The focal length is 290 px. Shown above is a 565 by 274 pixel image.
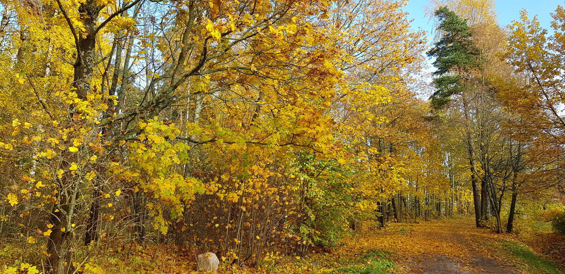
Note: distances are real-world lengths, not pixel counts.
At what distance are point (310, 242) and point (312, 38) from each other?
263 inches

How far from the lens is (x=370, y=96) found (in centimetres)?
873

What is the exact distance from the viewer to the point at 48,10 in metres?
5.54

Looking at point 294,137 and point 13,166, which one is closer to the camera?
point 294,137

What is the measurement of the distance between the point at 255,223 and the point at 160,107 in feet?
13.5

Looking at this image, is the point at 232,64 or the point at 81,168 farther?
the point at 232,64

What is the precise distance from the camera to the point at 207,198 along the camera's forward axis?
7.02 m

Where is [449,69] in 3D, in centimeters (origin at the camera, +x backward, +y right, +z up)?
(-1834, 1067, 434)

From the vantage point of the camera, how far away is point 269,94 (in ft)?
13.1

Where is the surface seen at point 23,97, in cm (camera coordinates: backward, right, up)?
(-981, -888, 135)

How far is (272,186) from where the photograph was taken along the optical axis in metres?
7.09

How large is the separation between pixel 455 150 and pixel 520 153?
8558mm

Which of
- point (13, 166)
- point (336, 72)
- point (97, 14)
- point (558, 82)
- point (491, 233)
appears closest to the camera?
point (336, 72)

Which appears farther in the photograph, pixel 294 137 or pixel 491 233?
pixel 491 233

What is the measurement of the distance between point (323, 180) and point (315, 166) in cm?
51

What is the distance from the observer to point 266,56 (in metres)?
3.50

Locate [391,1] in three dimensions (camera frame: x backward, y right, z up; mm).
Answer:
(-10180, 3881, 4837)

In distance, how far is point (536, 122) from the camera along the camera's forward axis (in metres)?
9.03

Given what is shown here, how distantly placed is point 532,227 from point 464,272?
1182cm

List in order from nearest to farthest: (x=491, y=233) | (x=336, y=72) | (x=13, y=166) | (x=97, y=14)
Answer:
(x=336, y=72) < (x=97, y=14) < (x=13, y=166) < (x=491, y=233)

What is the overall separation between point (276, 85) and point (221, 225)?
14.2 ft

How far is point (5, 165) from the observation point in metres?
5.20

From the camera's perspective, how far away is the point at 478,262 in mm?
8539
